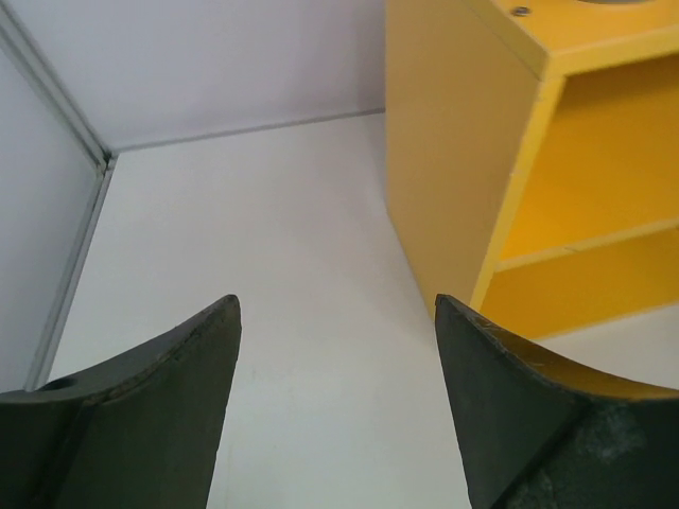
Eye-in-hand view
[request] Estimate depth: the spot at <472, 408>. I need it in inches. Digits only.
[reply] 4.3
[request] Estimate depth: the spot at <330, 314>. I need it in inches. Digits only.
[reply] 19.7
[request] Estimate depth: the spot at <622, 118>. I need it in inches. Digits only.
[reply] 14.7
